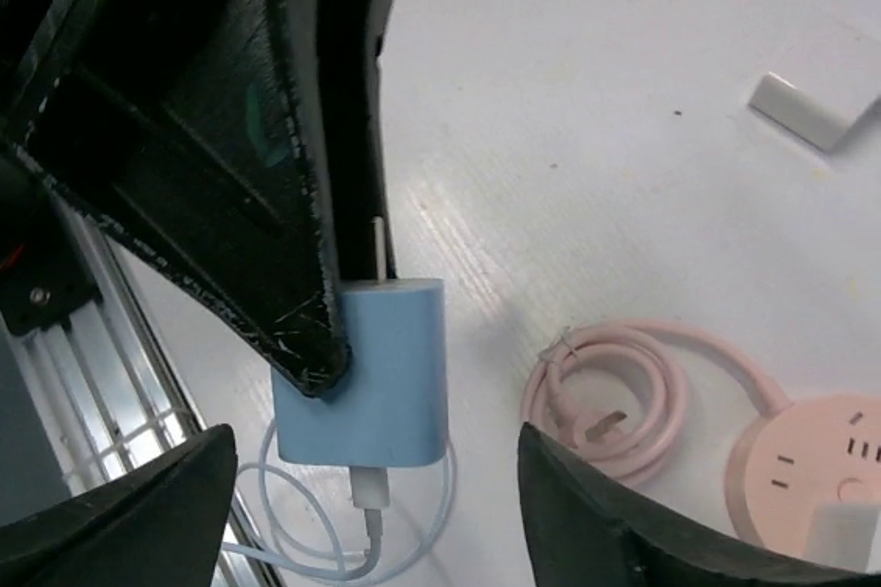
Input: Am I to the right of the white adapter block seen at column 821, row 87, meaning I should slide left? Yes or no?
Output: no
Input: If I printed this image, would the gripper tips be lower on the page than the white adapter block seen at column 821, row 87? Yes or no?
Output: yes
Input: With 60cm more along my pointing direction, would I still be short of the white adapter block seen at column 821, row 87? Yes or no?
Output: no
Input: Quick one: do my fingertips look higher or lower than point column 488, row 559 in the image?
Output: higher
